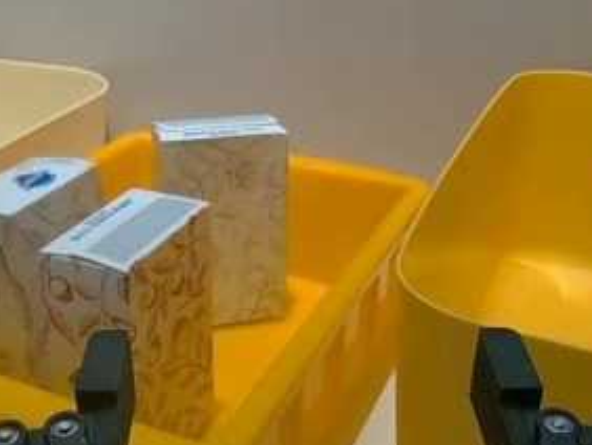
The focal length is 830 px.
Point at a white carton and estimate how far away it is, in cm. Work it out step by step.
Location: (221, 160)
Edge pixels: (219, 117), (230, 321)
Apparent size = sqrt((230 - 219)^2 + (321 - 117)^2) = 204 px
True size ≈ 10.2 cm
Depth = focal length * true size / apparent size = 830 * 10.2 / 204 = 41.5 cm
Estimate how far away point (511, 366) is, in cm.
16.0
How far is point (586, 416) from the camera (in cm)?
20.3
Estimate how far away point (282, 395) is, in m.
0.254
